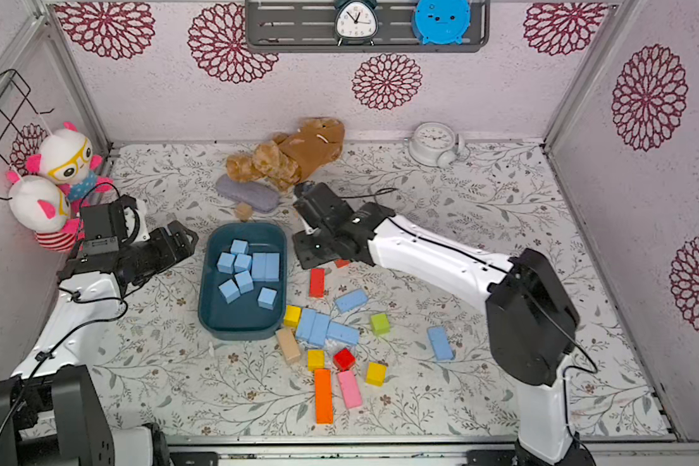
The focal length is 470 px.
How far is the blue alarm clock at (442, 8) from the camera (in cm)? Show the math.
Endpoints: (414, 8), (471, 8)
Real span ≈ 10.9 cm
Span in the image = 471 - 414 = 57 px
Distance from the camera = focal length · real span / span in the image = 470 · 10.9 / 57 = 89.9 cm
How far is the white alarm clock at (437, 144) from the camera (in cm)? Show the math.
Endpoints: (408, 144), (466, 144)
Real span ≈ 14.3 cm
Span in the image = 466 - 408 = 58 px
Distance from the camera = focal length · real span / span in the image = 470 · 14.3 / 58 = 115.9 cm
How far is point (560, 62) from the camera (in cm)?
110.6
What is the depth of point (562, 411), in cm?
59.5
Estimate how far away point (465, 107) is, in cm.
121.5
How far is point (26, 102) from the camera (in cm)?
86.7
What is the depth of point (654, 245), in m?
0.925
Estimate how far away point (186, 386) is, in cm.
85.0
